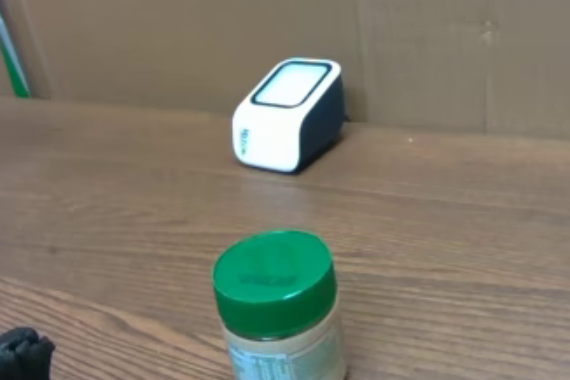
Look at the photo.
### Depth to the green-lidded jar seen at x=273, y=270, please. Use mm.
305

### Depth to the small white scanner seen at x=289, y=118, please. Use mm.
583

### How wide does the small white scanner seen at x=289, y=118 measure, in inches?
4.9

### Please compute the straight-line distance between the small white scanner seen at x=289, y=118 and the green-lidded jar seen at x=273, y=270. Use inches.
11.6

